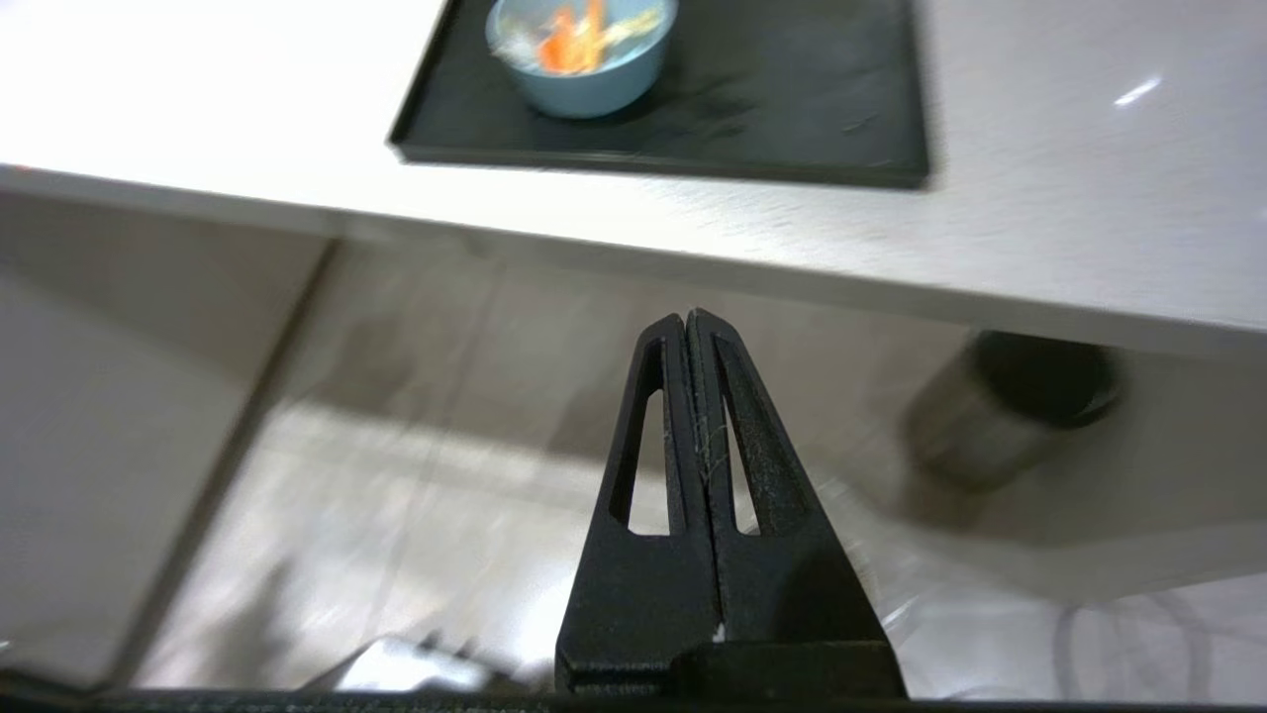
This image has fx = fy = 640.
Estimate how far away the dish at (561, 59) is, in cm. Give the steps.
Actual size ≈ 11.2 cm
Endpoints: (497, 59), (663, 59)
Size in the image = 663 − 497 = 166 px
Depth = focal length × actual size / size in the image = 640 × 11.2 / 166 = 43.2 cm
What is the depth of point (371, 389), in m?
1.329
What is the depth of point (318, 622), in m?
1.125
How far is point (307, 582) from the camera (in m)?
1.159
